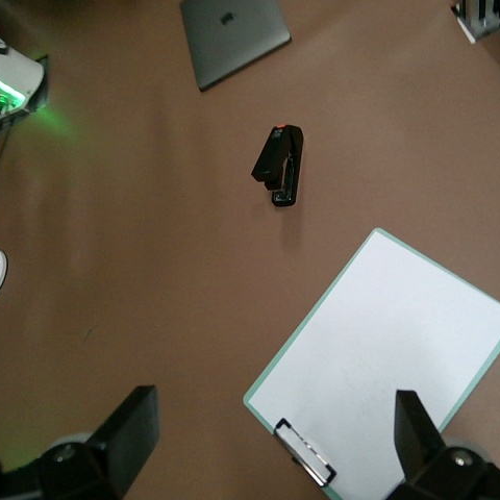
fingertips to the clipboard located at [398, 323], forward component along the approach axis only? The clipboard is 350 millimeters ahead.
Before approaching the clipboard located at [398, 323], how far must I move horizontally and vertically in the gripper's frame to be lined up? The gripper should go 133 millimeters right and 74 millimeters down.
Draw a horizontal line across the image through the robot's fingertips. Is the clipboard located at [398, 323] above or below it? In the image, the clipboard located at [398, 323] is above the robot's fingertips.
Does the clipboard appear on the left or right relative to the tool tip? The clipboard? right.
